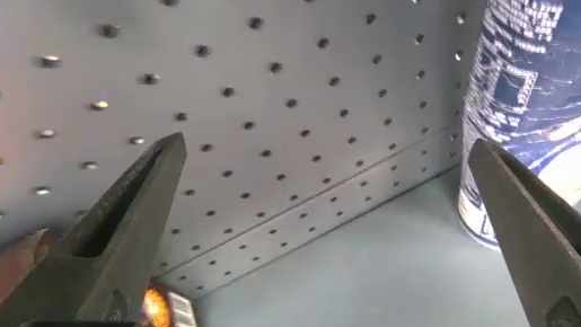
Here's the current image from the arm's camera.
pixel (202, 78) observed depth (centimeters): 16.8
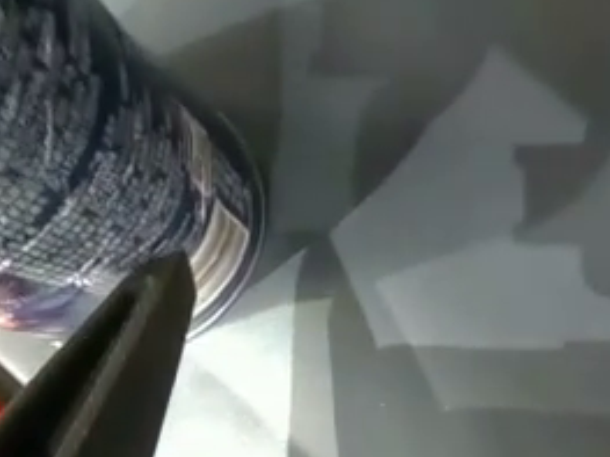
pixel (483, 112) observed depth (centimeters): 20.1
